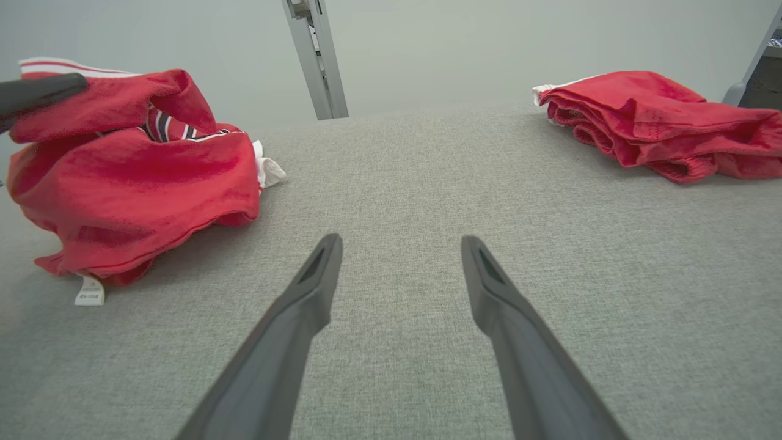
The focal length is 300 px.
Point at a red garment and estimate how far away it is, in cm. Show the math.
Location: (129, 176)
Endpoints: (124, 284), (143, 74)
Size in the image = √((143 − 124)² + (284 − 74)²) = 211 px
Real size ≈ 15.5 cm
Distance from the camera = focal length × real size / size in the image = 300 × 15.5 / 211 = 22.0 cm
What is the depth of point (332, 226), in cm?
22.8
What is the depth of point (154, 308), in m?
0.20
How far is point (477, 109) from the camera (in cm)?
37.4
